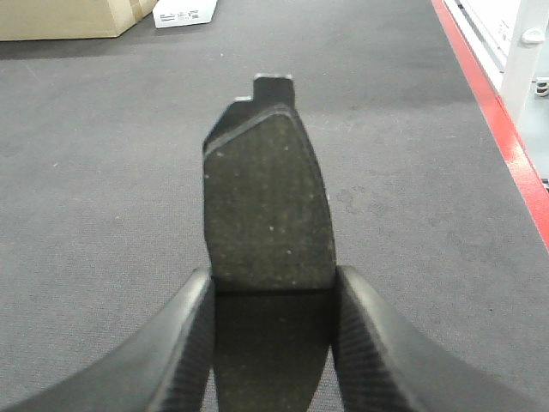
Does the gap between the lens and the belt seen at [103, 172] exceed 30 cm?
A: Yes B: No
A: Yes
closest to cam between the surface at [320, 31] and the surface at [240, 332]?
A: the surface at [320, 31] B: the surface at [240, 332]
B: the surface at [240, 332]
How far back from the lens is the surface at [64, 366]?
A: 36.4 cm B: 21.3 cm C: 62.3 cm D: 106.6 cm
A: 36.4 cm
How far back from the lens is the surface at [147, 103]?
A: 74.4 cm B: 48.1 cm
A: 74.4 cm
Which sits in front relative to the camera, the surface at [103, 368] or the surface at [88, 364]?
A: the surface at [88, 364] B: the surface at [103, 368]
B: the surface at [103, 368]
So how far away from us is the surface at [436, 42] in this picture?
A: 48.9 cm B: 29.5 cm C: 81.0 cm D: 17.8 cm
C: 81.0 cm
What's the spatial distance between the belt seen at [103, 172] and the surface at [88, 364]?
A: 29.7 cm B: 21.1 cm C: 59.1 cm D: 41.9 cm
A: 29.7 cm
